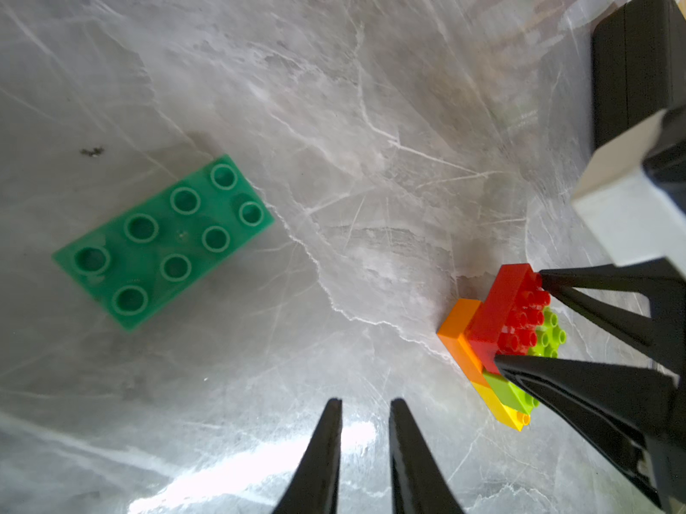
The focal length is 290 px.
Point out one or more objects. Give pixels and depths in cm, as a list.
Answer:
- loose dark green brick (163,242): 10.8 cm

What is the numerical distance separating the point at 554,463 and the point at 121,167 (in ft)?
1.248

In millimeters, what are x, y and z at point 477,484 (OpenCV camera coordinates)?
(100, 158, 208)

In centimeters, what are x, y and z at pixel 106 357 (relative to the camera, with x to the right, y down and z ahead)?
(-8.9, 3.6, 11.7)

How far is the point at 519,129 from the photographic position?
0.248 m

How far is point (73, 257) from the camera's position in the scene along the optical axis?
9.5 centimetres

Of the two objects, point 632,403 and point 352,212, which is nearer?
point 632,403

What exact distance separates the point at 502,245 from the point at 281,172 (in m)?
0.186

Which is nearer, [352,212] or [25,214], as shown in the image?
[25,214]

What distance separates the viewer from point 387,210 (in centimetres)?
17.8

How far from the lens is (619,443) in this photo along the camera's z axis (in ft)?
0.397

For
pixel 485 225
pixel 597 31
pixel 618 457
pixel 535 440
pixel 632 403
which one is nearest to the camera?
pixel 632 403

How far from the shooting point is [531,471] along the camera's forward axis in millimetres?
238

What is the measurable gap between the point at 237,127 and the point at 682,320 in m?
0.216

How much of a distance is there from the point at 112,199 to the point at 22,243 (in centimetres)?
2.9

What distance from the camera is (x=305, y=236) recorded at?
0.504ft

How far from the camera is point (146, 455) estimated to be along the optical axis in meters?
0.121

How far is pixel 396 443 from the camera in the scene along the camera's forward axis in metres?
0.076
